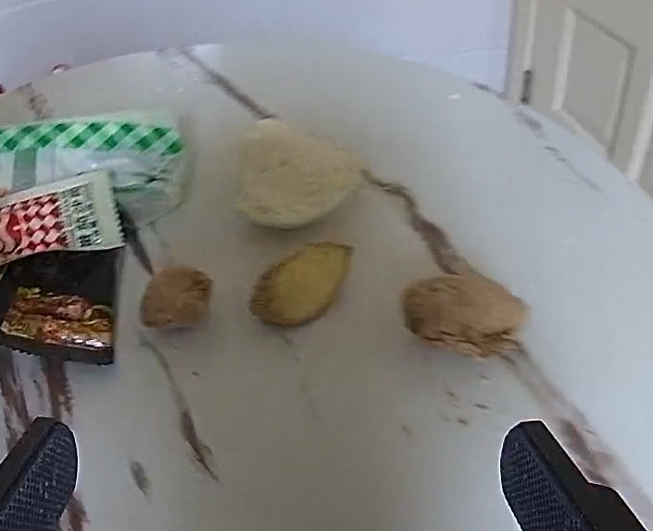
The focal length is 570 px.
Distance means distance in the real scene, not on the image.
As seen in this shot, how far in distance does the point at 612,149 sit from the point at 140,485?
1.186 metres

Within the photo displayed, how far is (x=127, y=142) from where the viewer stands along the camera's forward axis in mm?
255

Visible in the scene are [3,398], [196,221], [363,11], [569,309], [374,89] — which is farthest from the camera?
[363,11]

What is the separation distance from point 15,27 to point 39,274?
1240mm

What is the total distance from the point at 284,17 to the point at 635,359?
1277 millimetres

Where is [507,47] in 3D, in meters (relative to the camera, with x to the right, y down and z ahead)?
(0.501, -0.593, 1.436)

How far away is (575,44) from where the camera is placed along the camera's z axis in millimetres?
1124

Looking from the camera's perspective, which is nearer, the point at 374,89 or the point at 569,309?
the point at 569,309

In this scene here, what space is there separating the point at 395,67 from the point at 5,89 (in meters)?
1.228

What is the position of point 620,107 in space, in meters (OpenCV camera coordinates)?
(0.605, -0.322, 1.031)

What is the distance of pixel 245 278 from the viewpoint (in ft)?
0.754

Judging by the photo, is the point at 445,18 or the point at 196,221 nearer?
the point at 196,221

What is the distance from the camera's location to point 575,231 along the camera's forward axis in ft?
0.795

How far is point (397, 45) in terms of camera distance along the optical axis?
1.387 metres

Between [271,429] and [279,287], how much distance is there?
0.052 m

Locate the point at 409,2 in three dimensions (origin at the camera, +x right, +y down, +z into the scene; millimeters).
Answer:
(215, -651, 1308)

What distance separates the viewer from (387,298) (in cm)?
21.8

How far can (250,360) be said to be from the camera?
0.199 meters

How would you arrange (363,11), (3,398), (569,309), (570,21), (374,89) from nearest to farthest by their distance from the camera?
(3,398)
(569,309)
(374,89)
(570,21)
(363,11)

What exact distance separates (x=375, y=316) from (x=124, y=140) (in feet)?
0.472

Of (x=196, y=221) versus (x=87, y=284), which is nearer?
(x=87, y=284)

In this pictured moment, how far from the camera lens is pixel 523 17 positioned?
4.305 feet

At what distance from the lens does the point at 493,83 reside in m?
1.505
